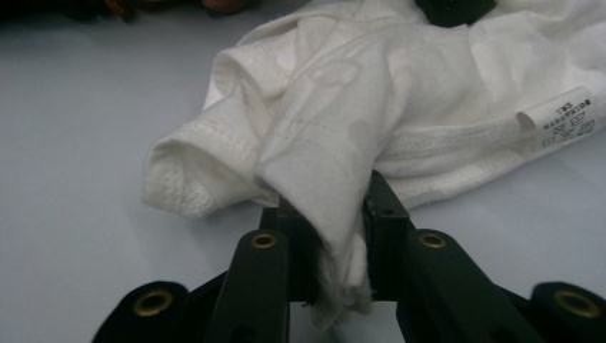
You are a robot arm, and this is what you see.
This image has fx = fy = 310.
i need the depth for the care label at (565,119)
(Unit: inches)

It's about 5.7 inches away.

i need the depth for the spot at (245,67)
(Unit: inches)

It's about 5.7 inches away.

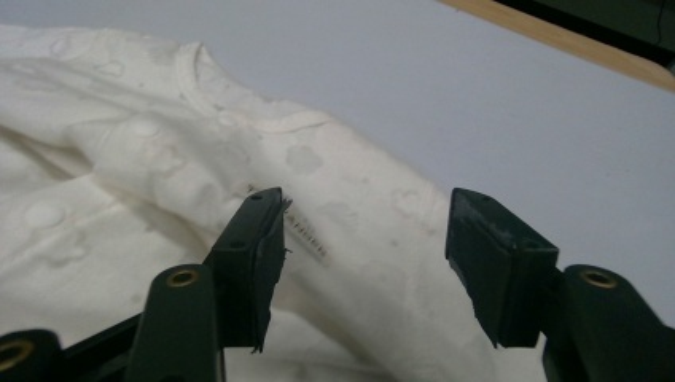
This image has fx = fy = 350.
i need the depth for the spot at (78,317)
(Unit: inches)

It's about 4.0 inches away.

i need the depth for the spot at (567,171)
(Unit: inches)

It's about 8.1 inches away.

